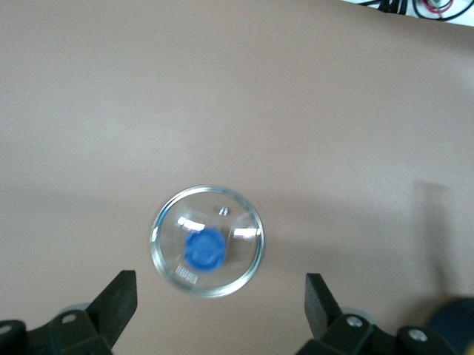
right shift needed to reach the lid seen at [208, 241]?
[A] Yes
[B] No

B

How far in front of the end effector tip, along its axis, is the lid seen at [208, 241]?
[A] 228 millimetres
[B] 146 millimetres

A

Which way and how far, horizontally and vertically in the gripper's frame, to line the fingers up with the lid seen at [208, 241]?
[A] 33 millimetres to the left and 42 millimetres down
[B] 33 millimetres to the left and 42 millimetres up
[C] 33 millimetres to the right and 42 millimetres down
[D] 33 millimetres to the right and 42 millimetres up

A

